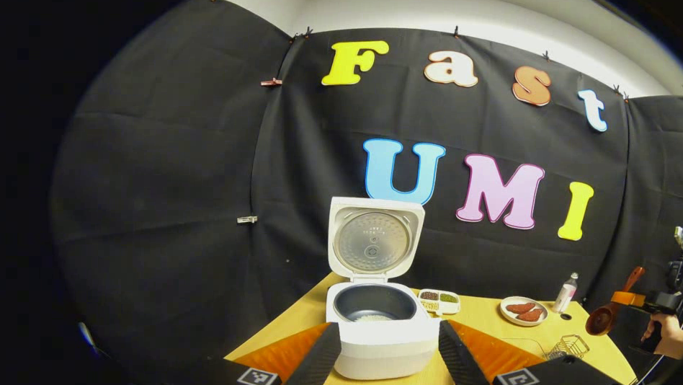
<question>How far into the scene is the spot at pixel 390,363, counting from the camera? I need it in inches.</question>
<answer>Roughly 12.1 inches from the viewpoint.</answer>
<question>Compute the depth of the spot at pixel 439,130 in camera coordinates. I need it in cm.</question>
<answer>Looks like 84.2 centimeters.</answer>
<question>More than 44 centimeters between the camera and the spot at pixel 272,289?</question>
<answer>Yes.</answer>
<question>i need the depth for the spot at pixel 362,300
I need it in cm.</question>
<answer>Around 56.7 centimeters.</answer>
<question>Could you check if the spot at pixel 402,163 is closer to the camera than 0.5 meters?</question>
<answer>No.</answer>
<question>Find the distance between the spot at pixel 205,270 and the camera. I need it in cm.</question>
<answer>I'd estimate 77.4 centimeters.</answer>
